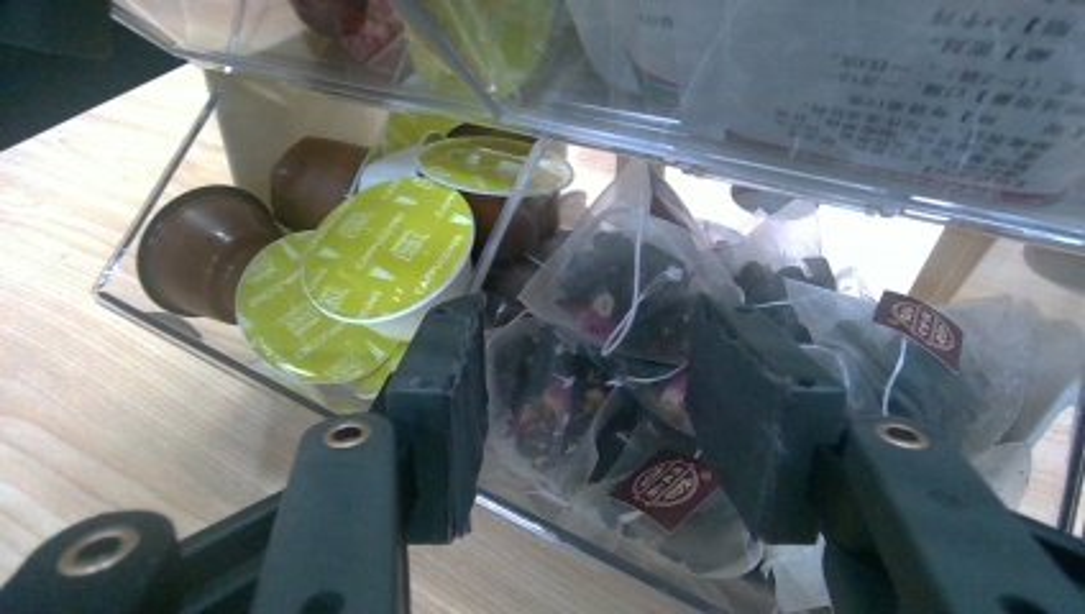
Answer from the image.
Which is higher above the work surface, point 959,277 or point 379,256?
It's point 379,256.
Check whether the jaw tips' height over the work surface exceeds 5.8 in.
no
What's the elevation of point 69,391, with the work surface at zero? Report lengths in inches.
Its height is 0.0 in.
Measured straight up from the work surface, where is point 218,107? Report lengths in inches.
Its height is 4.4 in.
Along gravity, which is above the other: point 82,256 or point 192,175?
Point 192,175 is higher.
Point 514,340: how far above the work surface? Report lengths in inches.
It's 2.8 in up.
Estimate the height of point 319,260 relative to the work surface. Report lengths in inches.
It's 3.6 in up.
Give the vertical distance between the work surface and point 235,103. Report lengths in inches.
It's 4.4 in up.
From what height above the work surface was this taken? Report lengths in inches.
It's 7.7 in up.
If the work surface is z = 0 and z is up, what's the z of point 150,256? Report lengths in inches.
It's 3.3 in up.
